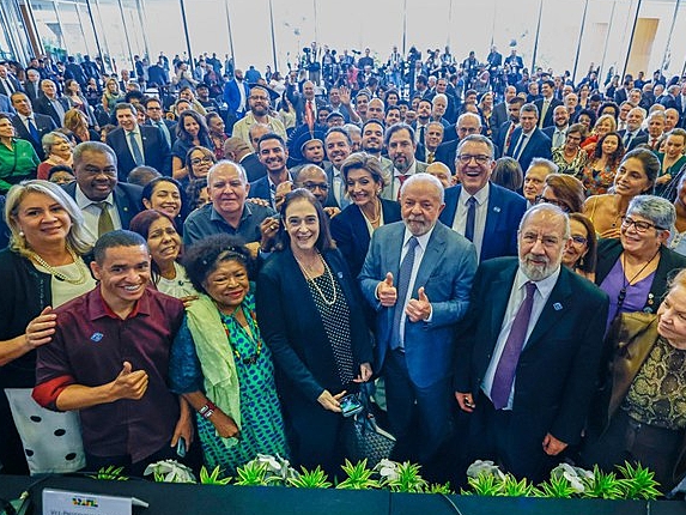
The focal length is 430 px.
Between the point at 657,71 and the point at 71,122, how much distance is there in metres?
19.1

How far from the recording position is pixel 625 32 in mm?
15868

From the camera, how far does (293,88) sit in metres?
10.5

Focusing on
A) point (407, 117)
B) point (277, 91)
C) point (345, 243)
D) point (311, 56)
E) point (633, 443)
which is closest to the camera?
point (633, 443)

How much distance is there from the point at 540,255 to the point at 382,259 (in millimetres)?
897

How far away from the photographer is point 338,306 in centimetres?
228

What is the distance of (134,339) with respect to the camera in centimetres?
185

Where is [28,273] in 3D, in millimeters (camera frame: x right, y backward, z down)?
(-1320, -1989, 65)

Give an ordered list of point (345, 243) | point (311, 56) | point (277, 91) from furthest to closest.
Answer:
point (311, 56), point (277, 91), point (345, 243)

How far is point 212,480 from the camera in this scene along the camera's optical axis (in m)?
1.63

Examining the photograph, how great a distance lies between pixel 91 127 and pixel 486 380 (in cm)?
785

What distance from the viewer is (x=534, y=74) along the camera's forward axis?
16105mm

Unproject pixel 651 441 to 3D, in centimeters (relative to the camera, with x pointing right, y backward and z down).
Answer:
(130, -170, 77)

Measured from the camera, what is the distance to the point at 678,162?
12.8 feet

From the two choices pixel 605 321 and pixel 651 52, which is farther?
pixel 651 52

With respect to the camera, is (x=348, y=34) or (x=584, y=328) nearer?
(x=584, y=328)

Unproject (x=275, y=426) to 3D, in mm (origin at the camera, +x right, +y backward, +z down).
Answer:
(-320, -2213, 836)

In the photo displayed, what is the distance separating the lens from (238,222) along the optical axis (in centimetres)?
294

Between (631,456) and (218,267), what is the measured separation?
6.42 ft

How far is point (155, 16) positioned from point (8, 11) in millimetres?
5336

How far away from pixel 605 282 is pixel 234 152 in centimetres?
383

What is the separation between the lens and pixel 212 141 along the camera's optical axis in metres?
5.67

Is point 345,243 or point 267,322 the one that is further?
point 345,243
